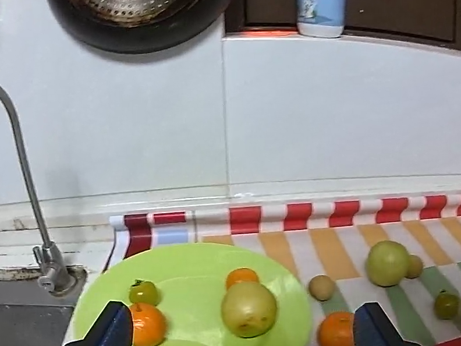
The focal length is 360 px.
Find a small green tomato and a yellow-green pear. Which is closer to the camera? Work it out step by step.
Small green tomato: at (144, 291), depth ≈ 32.3 cm
Yellow-green pear: at (248, 310), depth ≈ 28.4 cm
Depths: 28.4 < 32.3
Closer to the camera: yellow-green pear
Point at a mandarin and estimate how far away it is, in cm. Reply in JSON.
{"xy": [149, 325], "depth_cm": 27.8}
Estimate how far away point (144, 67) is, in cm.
37.5
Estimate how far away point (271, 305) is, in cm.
29.4
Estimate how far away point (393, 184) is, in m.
0.48
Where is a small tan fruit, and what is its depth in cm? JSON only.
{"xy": [321, 287], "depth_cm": 34.4}
